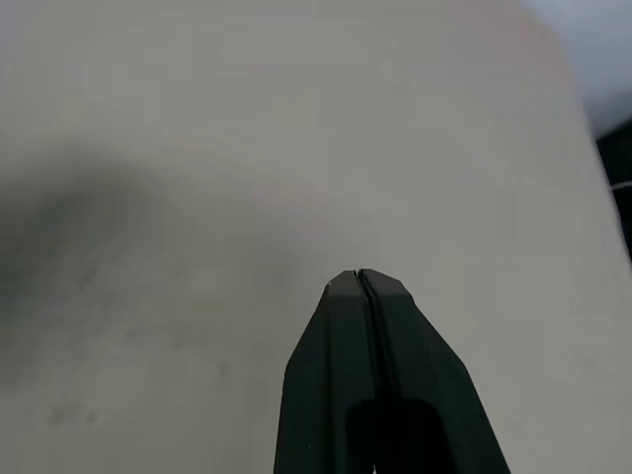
the surface at <336, 298> depth value - 75 mm
est. distance the surface at <443, 357> to the surface at <336, 298> - 22 mm
the surface at <466, 374> z distance from camera - 64 mm
